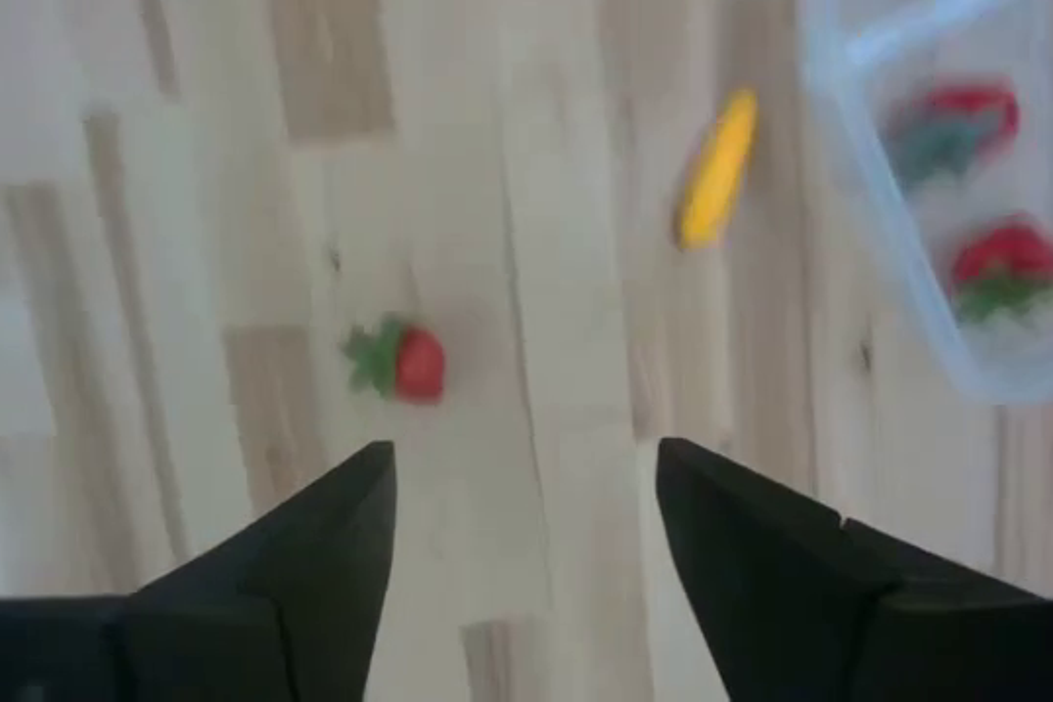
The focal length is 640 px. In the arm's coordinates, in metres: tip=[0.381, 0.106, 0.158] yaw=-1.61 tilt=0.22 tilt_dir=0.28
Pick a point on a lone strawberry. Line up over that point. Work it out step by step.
Lone strawberry: pixel (402, 360)
Spot straight below the gripper: (520, 338)
Offset right in the image ≈ -0.049 m
Offset up in the image ≈ -0.007 m
Image right, in the arm's axes = (cos(yaw), sin(yaw)) = (cos(-1.61), sin(-1.61)) = (-0.039, -0.999)
Image up, in the arm's axes = (-sin(yaw), cos(yaw)) = (0.999, -0.039)
Move = offset right × image right + offset up × image up = -0.049 × (-0.039, -0.999) + (-0.007) × (0.999, -0.039) = (-0.005, 0.049) m
Goal = tip + move = (0.381, 0.106) + (-0.005, 0.049) = (0.376, 0.155) m
Distance to move = √((-0.005)² + 0.049²) = 0.049 m
Lined up to begin with (within 0.02 m)? 0.049 ≥ 0.02, so no
